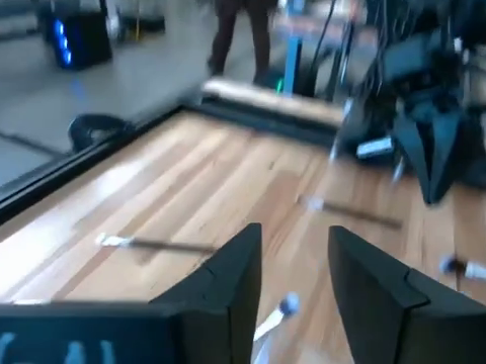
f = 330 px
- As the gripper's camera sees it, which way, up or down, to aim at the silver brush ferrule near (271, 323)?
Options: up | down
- down
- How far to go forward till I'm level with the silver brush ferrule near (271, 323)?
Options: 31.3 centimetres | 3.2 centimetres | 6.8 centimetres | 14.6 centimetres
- 14.6 centimetres
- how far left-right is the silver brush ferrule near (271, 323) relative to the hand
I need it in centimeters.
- left 1.1 centimetres
